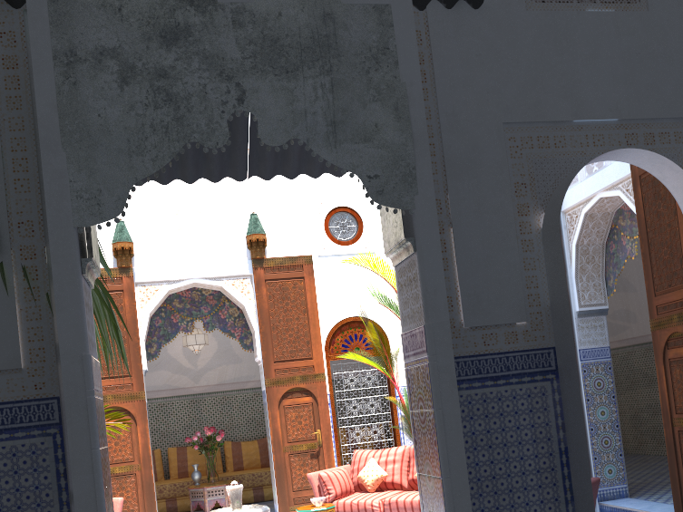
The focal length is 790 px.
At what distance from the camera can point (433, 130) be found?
10.2 ft

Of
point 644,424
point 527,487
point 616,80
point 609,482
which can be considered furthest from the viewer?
point 644,424

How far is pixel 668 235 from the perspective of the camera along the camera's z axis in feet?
16.1

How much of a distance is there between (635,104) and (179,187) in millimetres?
5046

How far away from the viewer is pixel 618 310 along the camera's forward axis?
9.73 meters

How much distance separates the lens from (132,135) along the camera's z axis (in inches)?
102

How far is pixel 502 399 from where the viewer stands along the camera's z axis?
2.96 meters

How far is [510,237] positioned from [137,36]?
4.92ft

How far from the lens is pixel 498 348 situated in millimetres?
2993

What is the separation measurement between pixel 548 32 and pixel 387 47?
2.73 ft

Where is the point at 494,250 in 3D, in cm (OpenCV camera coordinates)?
(59, -2, 306)

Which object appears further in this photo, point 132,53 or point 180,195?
point 180,195

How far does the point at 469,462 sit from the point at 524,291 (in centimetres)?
69

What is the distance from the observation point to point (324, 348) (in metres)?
7.54

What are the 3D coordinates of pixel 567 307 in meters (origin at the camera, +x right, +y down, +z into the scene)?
(0.84, 0.19, 2.94)

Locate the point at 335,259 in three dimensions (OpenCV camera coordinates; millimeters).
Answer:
(-60, 43, 7758)

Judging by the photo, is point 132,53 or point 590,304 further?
point 590,304

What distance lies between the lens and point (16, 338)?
2645mm

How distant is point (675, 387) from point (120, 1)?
3.91 m

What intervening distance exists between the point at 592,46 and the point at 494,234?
0.90m

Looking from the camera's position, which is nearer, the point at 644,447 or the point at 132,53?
the point at 132,53

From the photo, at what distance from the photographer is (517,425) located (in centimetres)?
295

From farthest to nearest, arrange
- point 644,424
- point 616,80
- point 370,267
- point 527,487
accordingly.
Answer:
point 644,424, point 370,267, point 616,80, point 527,487
